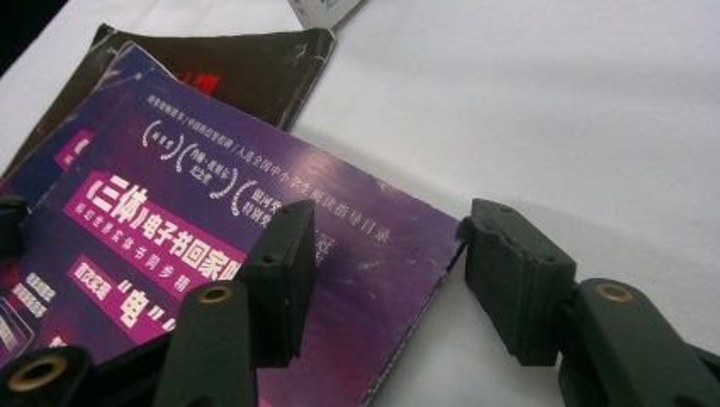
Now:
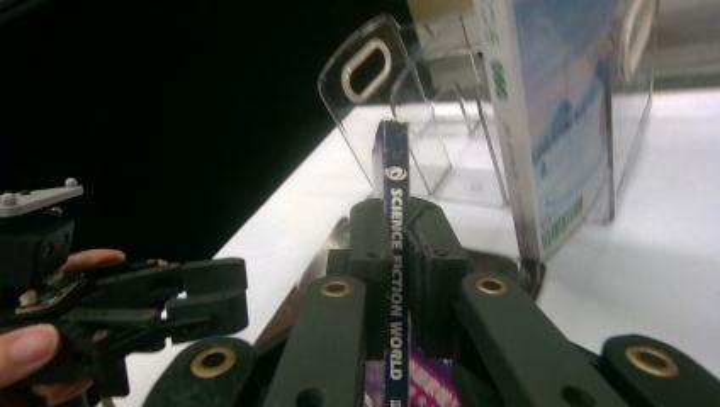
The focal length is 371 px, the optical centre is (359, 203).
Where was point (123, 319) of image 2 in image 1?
out of view
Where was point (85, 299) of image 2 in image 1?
out of view
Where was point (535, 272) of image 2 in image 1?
[316, 43]
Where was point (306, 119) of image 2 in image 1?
out of view
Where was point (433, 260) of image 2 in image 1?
on the gripper
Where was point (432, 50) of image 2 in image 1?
out of view
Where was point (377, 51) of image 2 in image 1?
out of view
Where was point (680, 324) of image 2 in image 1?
[486, 77]
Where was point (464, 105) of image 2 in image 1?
out of view
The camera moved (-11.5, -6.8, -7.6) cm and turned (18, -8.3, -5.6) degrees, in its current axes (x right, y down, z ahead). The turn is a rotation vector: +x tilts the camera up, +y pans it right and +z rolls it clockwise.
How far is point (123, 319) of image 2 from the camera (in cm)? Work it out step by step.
Match in image 1: out of view, so can't triangulate
Depth ≈ 17.9 cm
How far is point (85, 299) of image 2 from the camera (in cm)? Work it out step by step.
Match in image 1: out of view, so can't triangulate
Depth ≈ 21.2 cm
